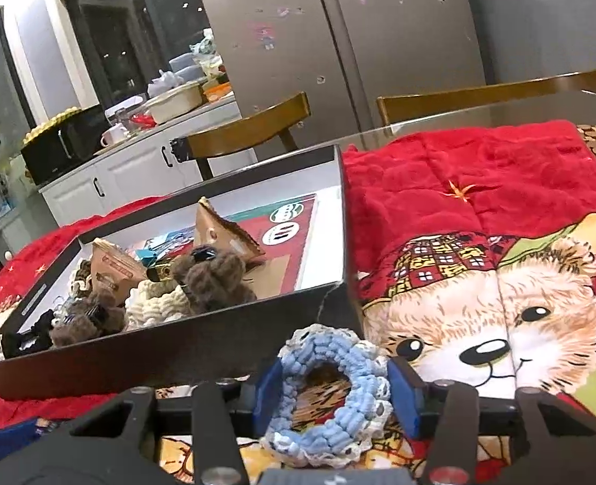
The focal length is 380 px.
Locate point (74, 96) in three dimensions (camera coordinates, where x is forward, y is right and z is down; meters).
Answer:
(2.084, -1.448, -0.949)

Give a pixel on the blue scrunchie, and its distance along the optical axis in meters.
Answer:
[331,394], 0.161 meters

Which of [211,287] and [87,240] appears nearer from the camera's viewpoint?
[211,287]

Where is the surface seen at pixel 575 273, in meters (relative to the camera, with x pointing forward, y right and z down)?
(0.162, 0.140, 0.014)

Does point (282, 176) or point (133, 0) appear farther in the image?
point (133, 0)

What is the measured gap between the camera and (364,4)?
1.184 metres

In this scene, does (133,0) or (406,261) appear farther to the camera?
(133,0)

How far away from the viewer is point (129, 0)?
1895 mm

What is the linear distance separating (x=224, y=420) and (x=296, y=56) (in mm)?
1404

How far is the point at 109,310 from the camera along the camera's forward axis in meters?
0.262

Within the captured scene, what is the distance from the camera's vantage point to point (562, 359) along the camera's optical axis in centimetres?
12.7

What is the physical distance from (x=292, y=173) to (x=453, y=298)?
8.71 inches

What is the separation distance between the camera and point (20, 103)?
198.6 centimetres

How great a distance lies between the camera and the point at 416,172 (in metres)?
0.336

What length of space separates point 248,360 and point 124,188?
2.005 m

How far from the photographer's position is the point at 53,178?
1.943m

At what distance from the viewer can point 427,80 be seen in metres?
1.298

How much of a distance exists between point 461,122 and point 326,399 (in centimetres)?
45.7
